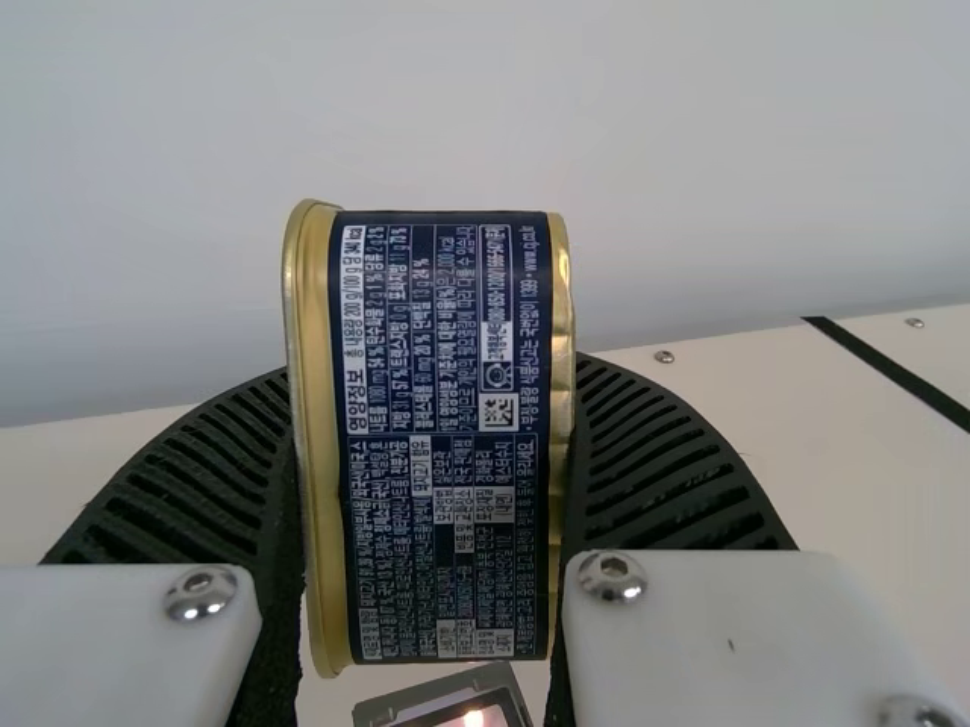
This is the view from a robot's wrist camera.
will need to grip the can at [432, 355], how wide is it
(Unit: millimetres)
around 46 millimetres
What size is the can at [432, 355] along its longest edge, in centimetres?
around 8.0 centimetres
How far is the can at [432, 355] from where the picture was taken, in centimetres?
around 9.7 centimetres
